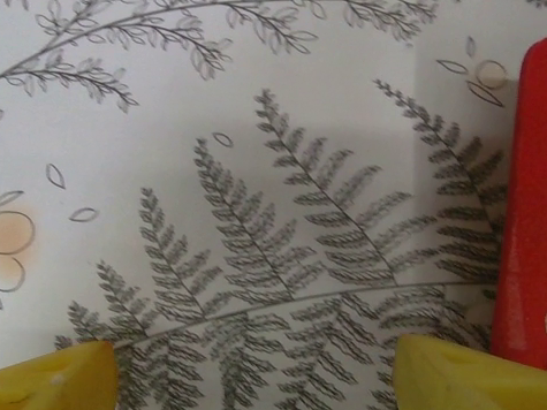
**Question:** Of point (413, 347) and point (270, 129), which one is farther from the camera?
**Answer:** point (270, 129)

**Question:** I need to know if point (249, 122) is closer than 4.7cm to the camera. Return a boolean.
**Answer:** false

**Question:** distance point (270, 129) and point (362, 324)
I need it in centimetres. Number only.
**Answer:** 5.2

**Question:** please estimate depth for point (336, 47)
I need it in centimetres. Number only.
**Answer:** 11.2

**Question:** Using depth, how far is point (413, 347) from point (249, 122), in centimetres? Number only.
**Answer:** 6.2

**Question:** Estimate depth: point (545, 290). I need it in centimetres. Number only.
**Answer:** 9.5

